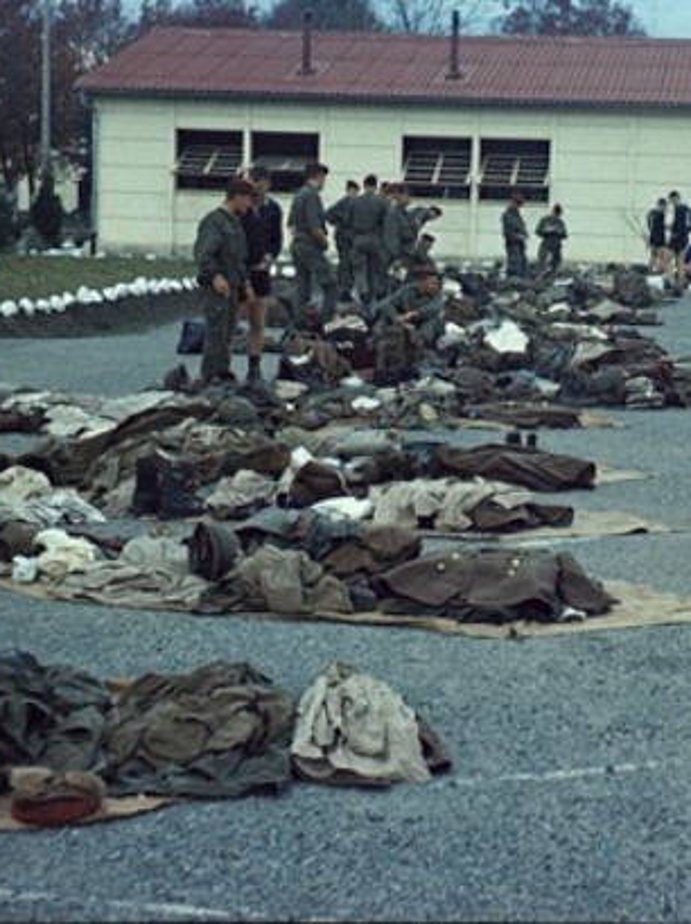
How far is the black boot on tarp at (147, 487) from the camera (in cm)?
1068.0
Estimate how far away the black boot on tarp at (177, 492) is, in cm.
1064.8
